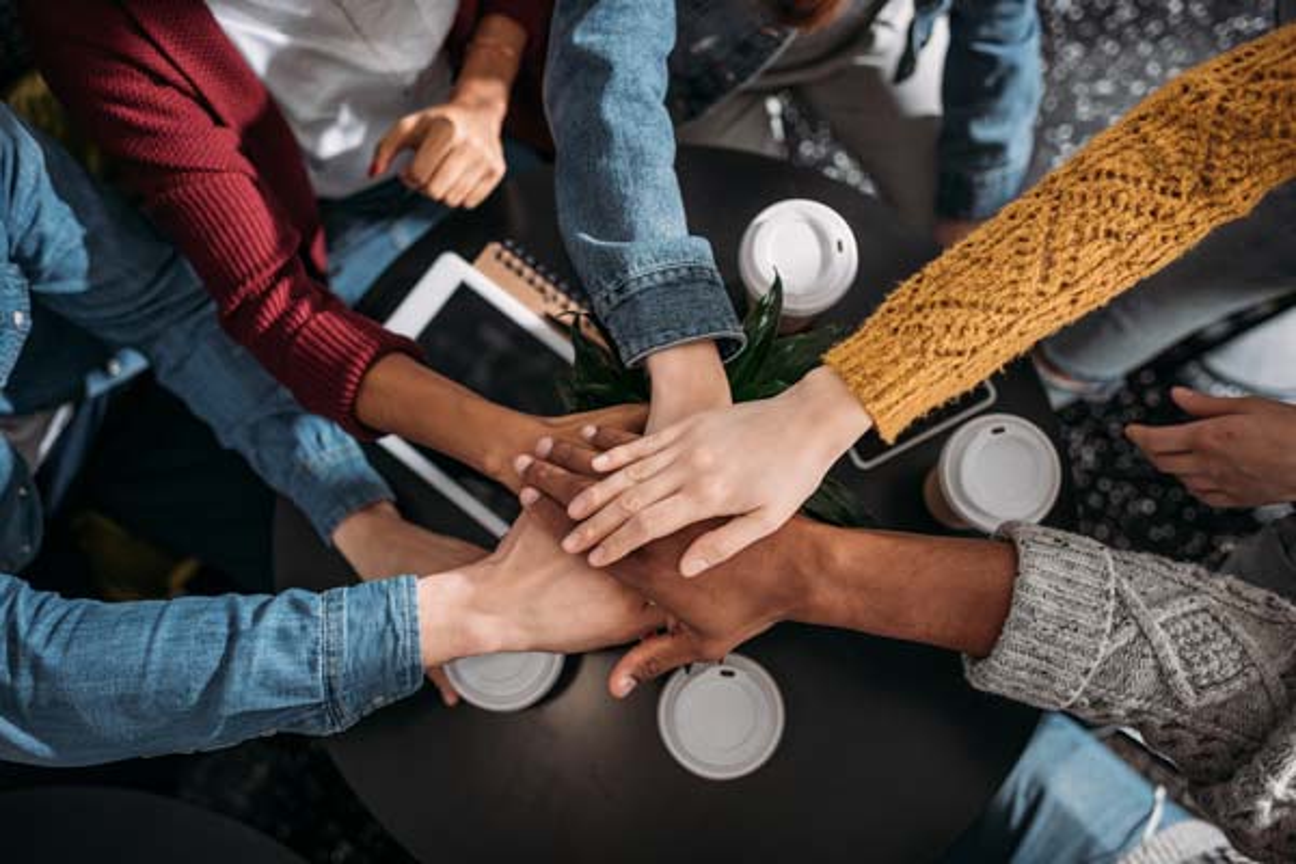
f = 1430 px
Seen from the camera, the ribbed sweater cuff at <1050, 621> lies at a depth of 0.956 m.
Along the camera's viewing axis, the denim cuff at <370, 649> is 1.009 m out.
Seen from the camera, the white tablet lies at a depth of 1.144 m.
From the denim cuff at <370, 649> to the ribbed sweater cuff at <1050, 621> it is 0.468 m.
The white coffee cup lid at <722, 718> is at a depth of 1.043 m.
In this image, the depth of the surface at <309, 329> is roughly 1.069 m.
The distance between the lens and the paper coffee cup at <994, 476> is 1.055 m.
